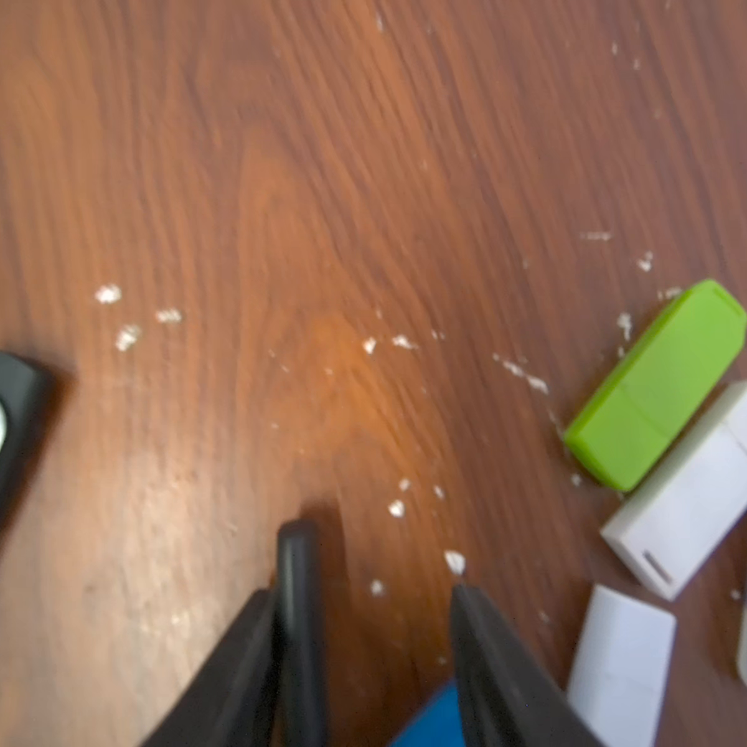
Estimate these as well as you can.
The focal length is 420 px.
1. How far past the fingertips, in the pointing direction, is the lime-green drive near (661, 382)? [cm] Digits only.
3.2
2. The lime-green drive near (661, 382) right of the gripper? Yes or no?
Yes
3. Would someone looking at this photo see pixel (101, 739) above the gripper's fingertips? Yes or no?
No
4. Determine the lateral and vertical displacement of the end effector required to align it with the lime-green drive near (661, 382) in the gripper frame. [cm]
7.7 to the right; 4.0 up
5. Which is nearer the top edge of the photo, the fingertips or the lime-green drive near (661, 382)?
The lime-green drive near (661, 382)
